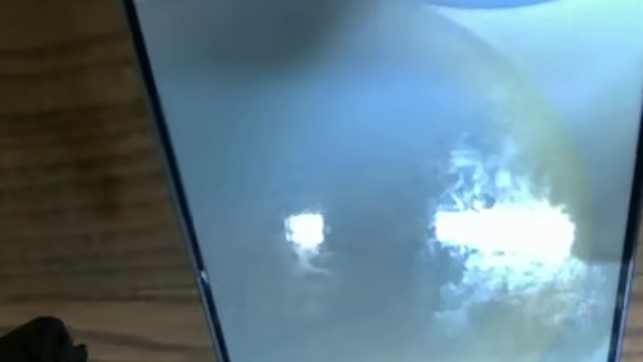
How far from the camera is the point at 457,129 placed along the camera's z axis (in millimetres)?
91

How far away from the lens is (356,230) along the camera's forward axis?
0.10m

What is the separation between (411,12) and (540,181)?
0.112 ft

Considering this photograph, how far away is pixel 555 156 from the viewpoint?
9.2 cm

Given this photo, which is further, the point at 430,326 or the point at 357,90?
the point at 430,326

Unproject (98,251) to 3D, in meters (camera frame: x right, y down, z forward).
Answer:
(-0.040, 0.013, 0.120)

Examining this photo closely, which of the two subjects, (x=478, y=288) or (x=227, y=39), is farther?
(x=478, y=288)

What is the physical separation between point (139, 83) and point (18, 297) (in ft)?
0.18

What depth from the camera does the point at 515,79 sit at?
0.283ft

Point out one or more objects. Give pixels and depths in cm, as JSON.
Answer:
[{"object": "phone", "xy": [398, 133], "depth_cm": 9.2}]

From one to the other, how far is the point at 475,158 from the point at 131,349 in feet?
0.27

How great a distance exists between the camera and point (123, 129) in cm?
10.5

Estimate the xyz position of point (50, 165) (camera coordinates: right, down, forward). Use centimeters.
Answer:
(-4.5, -0.3, 11.0)

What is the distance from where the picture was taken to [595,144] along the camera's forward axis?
0.299ft

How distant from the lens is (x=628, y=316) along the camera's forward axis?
122mm

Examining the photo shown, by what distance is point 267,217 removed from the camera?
103 mm
